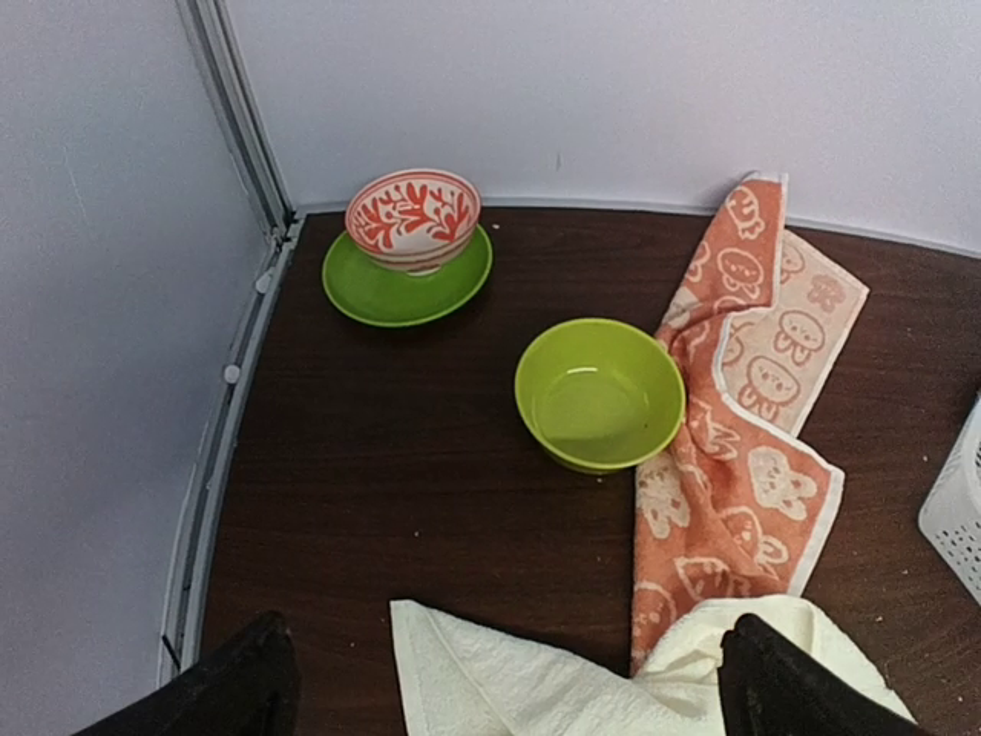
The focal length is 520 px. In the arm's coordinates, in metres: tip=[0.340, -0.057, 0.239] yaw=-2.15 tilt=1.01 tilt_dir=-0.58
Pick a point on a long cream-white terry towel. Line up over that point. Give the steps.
Long cream-white terry towel: pixel (475, 681)
Where the gripper would land: (505, 675)
Offset right in the picture: about -0.017 m
Offset up in the picture: about -0.004 m
Picture right, in the arm's axes = (cos(yaw), sin(yaw)) = (cos(-2.15), sin(-2.15)) = (-0.547, -0.837)
Picture up, in the arm's axes = (-sin(yaw), cos(yaw)) = (0.837, -0.547)
Move = offset right * picture right + offset up * picture up = -0.017 * (-0.547, -0.837) + (-0.004) * (0.837, -0.547) = (0.006, 0.016) m
New position = tip + move = (0.340, -0.057) + (0.006, 0.016) = (0.346, -0.041) m
Distance to move = sqrt(0.006^2 + 0.016^2) = 0.017 m
Already lined up (within 0.02 m)? 0.017 < 0.02, so yes
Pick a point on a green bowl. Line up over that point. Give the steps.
Green bowl: pixel (598, 384)
Where the gripper would land: (505, 675)
Offset right in the picture: about 0.067 m
Offset up in the picture: about 0.199 m
Picture right, in the arm's axes = (cos(yaw), sin(yaw)) = (cos(-2.15), sin(-2.15)) = (-0.547, -0.837)
Picture up, in the arm's axes = (-sin(yaw), cos(yaw)) = (0.837, -0.547)
Move = offset right * picture right + offset up * picture up = 0.067 * (-0.547, -0.837) + 0.199 * (0.837, -0.547) = (0.130, -0.165) m
New position = tip + move = (0.340, -0.057) + (0.130, -0.165) = (0.470, -0.222) m
Distance to move = sqrt(0.130^2 + (-0.165)^2) = 0.210 m
Already lined up (within 0.02 m)? 0.210 >= 0.02, so no
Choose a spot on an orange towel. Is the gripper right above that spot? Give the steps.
Orange towel: pixel (738, 506)
Where the gripper would land: (505, 675)
Offset right in the picture: about 0.161 m
Offset up in the picture: about 0.103 m
Picture right, in the arm's axes = (cos(yaw), sin(yaw)) = (cos(-2.15), sin(-2.15)) = (-0.547, -0.837)
Picture up, in the arm's axes = (-sin(yaw), cos(yaw)) = (0.837, -0.547)
Move = offset right * picture right + offset up * picture up = 0.161 * (-0.547, -0.837) + 0.103 * (0.837, -0.547) = (-0.002, -0.191) m
New position = tip + move = (0.340, -0.057) + (-0.002, -0.191) = (0.338, -0.248) m
Distance to move = sqrt((-0.002)^2 + (-0.191)^2) = 0.191 m
Lined up (within 0.02 m)? 0.191 >= 0.02, so no
